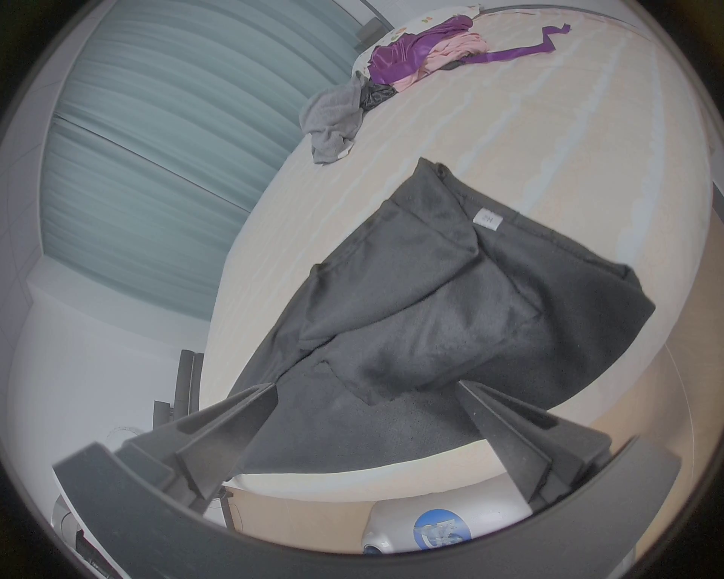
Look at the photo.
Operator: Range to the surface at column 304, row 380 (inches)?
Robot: The distance between the lens and the surface at column 304, row 380 is 7.4 in.
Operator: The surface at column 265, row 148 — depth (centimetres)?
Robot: The surface at column 265, row 148 appears at a camera distance of 116.0 cm.
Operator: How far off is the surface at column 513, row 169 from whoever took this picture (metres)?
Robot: In camera coordinates, the surface at column 513, row 169 has a depth of 0.119 m.
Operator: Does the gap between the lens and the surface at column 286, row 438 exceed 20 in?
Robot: no
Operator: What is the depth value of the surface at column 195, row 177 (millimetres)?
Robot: Along the camera's viewing axis, the surface at column 195, row 177 is 1078 mm out.
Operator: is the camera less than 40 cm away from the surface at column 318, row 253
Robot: yes
